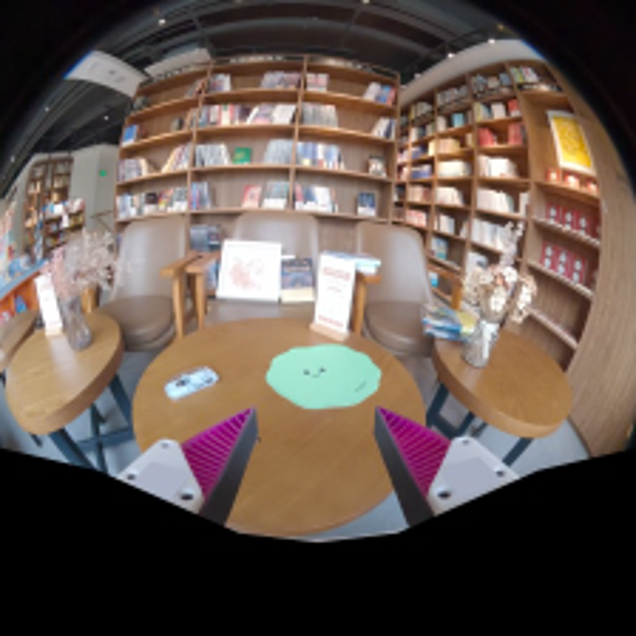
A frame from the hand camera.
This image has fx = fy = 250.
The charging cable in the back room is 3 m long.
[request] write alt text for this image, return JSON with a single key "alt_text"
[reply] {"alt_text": "Fisheye view of a gripper over a round wooden table in a room lined with bookshelves, with chairs and dried flowers nearby"}
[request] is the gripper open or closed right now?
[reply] open
[request] Estimate depth: the point at column 191, row 381. Roughly is fine.
[reply] The depth is 0.43 meters.
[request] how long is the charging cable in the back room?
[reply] 3 m
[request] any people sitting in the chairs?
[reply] no, they're empty
[request] Depth of the green mat at column 322, row 376 from the viewer? Roughly is fine.
[reply] The green mat at column 322, row 376 sits about 0.53 meters away.
